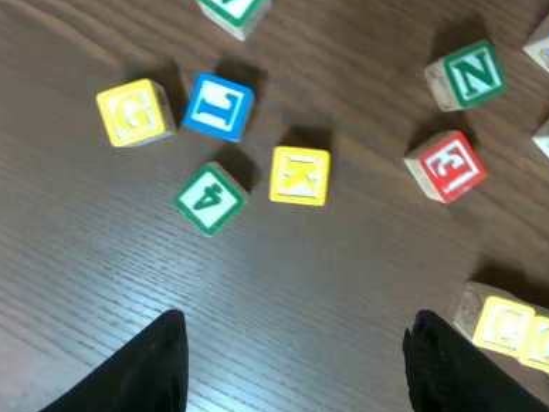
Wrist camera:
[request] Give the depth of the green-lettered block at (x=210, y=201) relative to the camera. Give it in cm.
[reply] 25.1
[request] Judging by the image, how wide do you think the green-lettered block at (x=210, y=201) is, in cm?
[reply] 3.2
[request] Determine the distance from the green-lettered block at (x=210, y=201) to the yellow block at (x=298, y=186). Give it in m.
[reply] 0.048
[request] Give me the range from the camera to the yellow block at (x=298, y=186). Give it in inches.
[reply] 9.9
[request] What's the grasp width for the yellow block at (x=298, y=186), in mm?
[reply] 31
